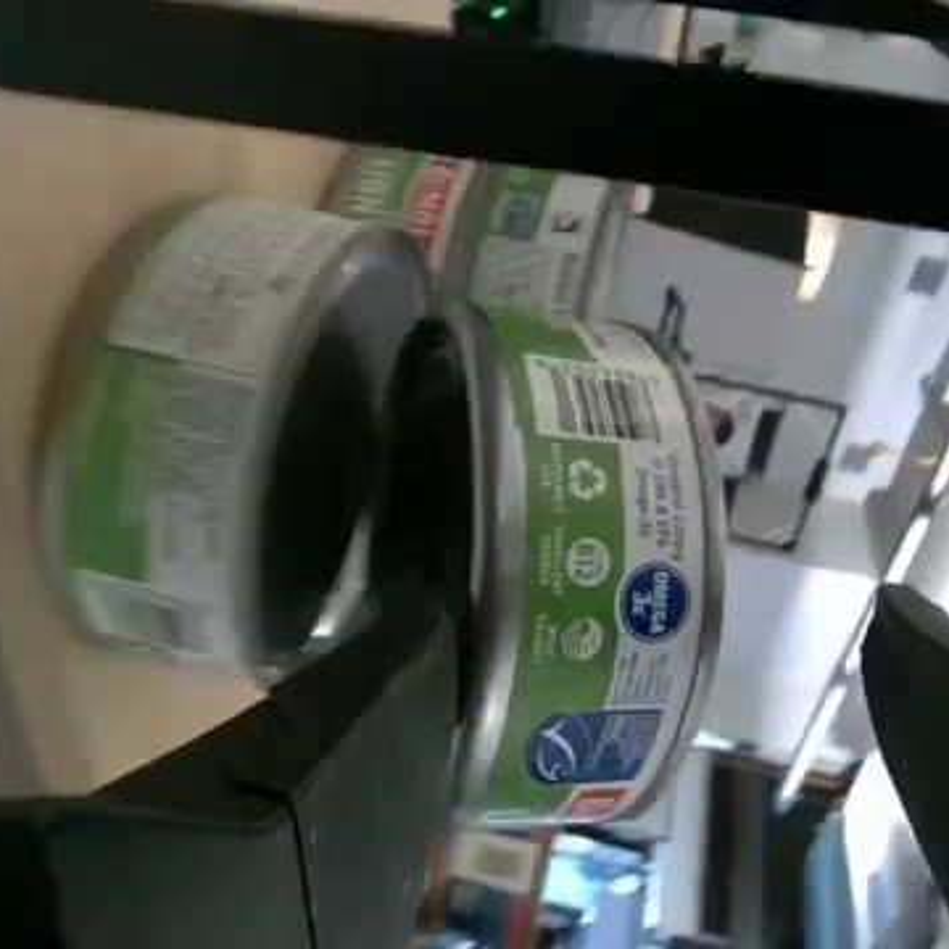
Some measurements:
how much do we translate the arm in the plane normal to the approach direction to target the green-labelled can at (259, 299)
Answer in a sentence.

To line the gripper up with the green-labelled can at (259, 299), it should move 5.5 centimeters left and 3.9 centimeters up.

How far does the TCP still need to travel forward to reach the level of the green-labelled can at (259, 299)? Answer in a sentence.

Along where the gripper points, the separation between its tips and the green-labelled can at (259, 299) is 2.5 centimeters.

